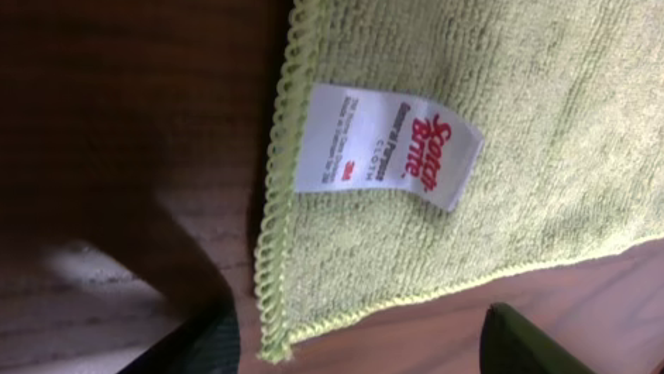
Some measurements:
[INFO] pixel x=78, y=188 range from camera: 3 inches.
[INFO] distant one of pixel x=450, y=319, pixel x=564, y=83: Pixel x=450, y=319.
[INFO] range to pixel x=192, y=282: 4 inches.
[INFO] measured distance pixel x=10, y=311 to pixel x=630, y=71: 6 inches.
[INFO] more remote of pixel x=10, y=311 and pixel x=630, y=71: Pixel x=630, y=71.
